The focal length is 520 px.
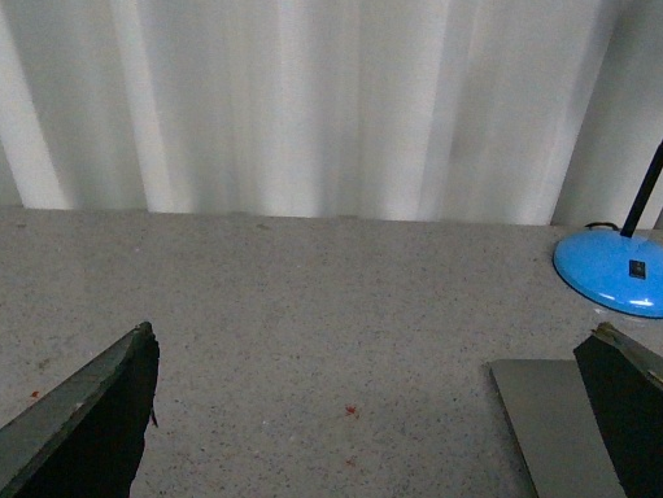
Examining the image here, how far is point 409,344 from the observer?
0.457m

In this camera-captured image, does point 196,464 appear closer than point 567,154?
Yes

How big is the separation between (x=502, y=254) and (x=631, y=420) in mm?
518

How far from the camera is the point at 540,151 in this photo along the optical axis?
23.22 inches

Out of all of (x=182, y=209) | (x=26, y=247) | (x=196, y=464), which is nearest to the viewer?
(x=196, y=464)

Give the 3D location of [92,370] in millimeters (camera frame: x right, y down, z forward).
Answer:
(-38, 19, 81)

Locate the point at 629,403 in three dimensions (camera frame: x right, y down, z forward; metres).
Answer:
(0.049, 0.026, 0.087)

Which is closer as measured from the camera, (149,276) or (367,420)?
(367,420)

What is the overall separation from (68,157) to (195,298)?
25.0cm

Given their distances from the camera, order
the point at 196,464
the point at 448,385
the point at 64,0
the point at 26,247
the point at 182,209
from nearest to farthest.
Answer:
the point at 196,464 < the point at 448,385 < the point at 64,0 < the point at 26,247 < the point at 182,209

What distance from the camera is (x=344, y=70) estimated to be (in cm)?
53.8

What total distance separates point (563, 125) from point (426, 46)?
18.2 centimetres

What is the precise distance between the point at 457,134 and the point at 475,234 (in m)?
0.122

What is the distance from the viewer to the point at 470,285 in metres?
0.531

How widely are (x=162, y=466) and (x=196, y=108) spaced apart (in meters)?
0.369

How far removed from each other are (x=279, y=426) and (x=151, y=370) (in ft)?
1.004

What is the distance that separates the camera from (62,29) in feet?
1.676

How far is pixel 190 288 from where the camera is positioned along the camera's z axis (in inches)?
19.96

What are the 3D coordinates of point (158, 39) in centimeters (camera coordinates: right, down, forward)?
(-17.4, -21.1, 51.1)

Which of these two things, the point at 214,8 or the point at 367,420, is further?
the point at 214,8

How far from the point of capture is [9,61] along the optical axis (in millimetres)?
512

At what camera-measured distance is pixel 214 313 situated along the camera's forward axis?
1.567ft

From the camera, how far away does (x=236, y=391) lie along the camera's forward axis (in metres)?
0.404
